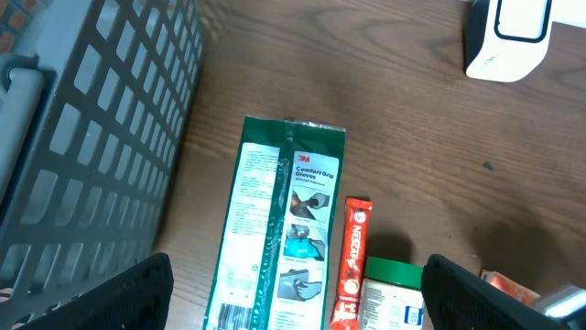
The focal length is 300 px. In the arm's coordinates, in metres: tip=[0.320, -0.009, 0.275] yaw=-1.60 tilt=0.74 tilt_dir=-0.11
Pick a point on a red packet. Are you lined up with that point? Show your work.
Red packet: pixel (359, 207)
Spot straight below the gripper: (275, 256)
Gap right in the image ≈ 0.104 m
Gap up in the image ≈ 0.060 m
Image right, in the arm's axes = (cos(yaw), sin(yaw)) = (cos(-1.60), sin(-1.60)) = (-0.029, -1.000)
Image up, in the arm's axes = (-sin(yaw), cos(yaw)) = (1.000, -0.029)
Move = gap right × image right + gap up × image up = 0.104 × (-0.029, -1.000) + 0.060 × (1.000, -0.029) = (0.057, -0.106) m
Target = tip + move = (0.320, -0.009) + (0.057, -0.106) = (0.377, -0.115) m
Length of the move = √(0.057² + (-0.106)²) = 0.120 m
Lined up (within 0.02 m)? 0.120 ≥ 0.02, so no
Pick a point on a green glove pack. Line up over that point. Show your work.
Green glove pack: pixel (267, 294)
Spot straight below the gripper: (275, 256)
Gap right in the image ≈ -0.008 m
Gap up in the image ≈ -0.043 m
Image right, in the arm's axes = (cos(yaw), sin(yaw)) = (cos(-1.60), sin(-1.60)) = (-0.029, -1.000)
Image up, in the arm's axes = (-sin(yaw), cos(yaw)) = (1.000, -0.029)
Move = gap right × image right + gap up × image up = -0.008 × (-0.029, -1.000) + (-0.043) × (1.000, -0.029) = (-0.043, 0.009) m
Target = tip + move = (0.320, -0.009) + (-0.043, 0.009) = (0.277, 0.000) m
Length of the move = √((-0.043)² + 0.009²) = 0.044 m
Lined up before the move (within 0.02 m)? 0.044 ≥ 0.02, so no
